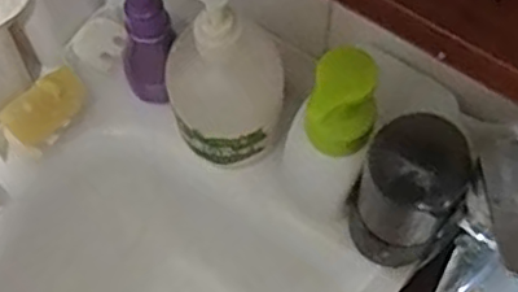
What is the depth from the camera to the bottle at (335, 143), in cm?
50.3
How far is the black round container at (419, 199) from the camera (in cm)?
49.2
